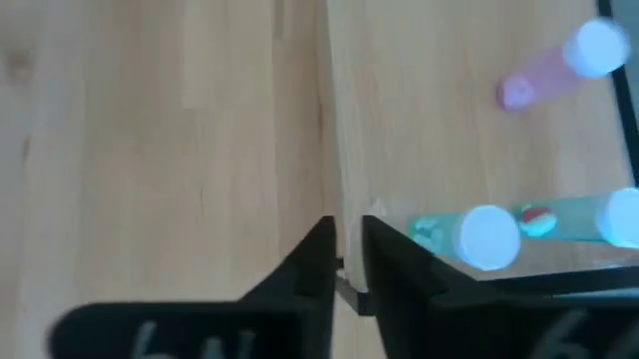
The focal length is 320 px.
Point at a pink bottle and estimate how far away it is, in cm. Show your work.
Position in the image: (593, 53)
Opposite edges: (550, 50), (575, 87)
Size in the image = √((575 - 550)² + (87 - 50)²) = 45 px
True size ≈ 2.4 cm
Depth = focal length · true size / size in the image = 320 · 2.4 / 45 = 17.1 cm
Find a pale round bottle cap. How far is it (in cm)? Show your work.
Position in the image: (486, 242)
Opposite edges: (486, 205), (486, 270)
Size in the image = 270 - 205 = 65 px
True size ≈ 2.8 cm
Depth = focal length · true size / size in the image = 320 · 2.8 / 65 = 13.8 cm
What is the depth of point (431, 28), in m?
0.218
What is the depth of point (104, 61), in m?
0.336
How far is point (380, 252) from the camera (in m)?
0.081
